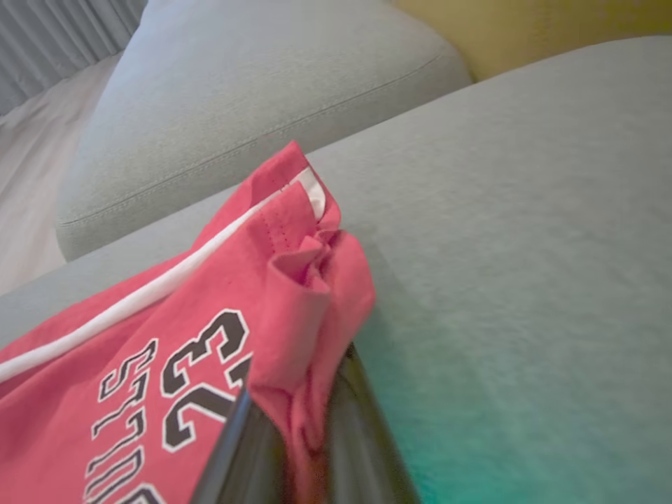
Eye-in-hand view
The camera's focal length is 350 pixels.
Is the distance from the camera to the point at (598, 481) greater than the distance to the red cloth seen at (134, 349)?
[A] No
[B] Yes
[A]
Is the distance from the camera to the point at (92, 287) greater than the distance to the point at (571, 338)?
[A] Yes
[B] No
[A]
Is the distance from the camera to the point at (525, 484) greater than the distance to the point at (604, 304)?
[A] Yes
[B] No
[B]
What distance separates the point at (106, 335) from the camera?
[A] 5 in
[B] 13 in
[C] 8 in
[A]
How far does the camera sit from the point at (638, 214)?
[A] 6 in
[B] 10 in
[A]
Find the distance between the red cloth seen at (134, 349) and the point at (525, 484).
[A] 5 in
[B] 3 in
[A]
